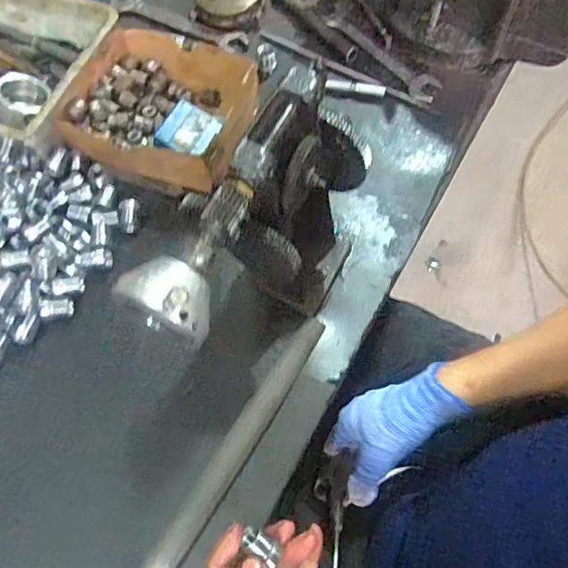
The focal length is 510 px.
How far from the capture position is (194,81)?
572 millimetres

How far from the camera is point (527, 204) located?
118.5 centimetres

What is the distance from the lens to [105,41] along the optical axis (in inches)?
21.44

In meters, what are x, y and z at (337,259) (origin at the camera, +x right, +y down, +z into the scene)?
(0.049, -0.020, 0.469)

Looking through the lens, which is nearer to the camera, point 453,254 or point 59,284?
point 59,284

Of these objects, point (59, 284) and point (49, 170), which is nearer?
point (59, 284)

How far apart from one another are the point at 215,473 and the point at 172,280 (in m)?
0.198

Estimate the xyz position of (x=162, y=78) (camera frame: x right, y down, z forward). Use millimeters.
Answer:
(-119, -200, 537)

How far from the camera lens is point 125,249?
487 mm

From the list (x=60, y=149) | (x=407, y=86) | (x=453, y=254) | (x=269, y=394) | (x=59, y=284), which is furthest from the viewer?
(x=453, y=254)

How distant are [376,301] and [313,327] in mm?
64

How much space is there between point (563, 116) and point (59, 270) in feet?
4.138

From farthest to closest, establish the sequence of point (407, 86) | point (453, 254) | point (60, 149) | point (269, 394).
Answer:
point (453, 254)
point (407, 86)
point (60, 149)
point (269, 394)

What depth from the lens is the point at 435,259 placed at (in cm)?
113.8

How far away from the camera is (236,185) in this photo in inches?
11.89

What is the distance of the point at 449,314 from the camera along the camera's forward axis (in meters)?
1.086

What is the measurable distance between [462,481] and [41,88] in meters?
0.530

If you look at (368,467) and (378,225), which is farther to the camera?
(378,225)

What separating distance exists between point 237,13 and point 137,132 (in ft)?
0.612

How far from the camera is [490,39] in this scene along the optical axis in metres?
0.566

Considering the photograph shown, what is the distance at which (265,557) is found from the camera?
11.36 inches

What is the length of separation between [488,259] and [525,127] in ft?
1.327

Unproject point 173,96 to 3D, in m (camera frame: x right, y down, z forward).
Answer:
(-0.111, -0.189, 0.553)
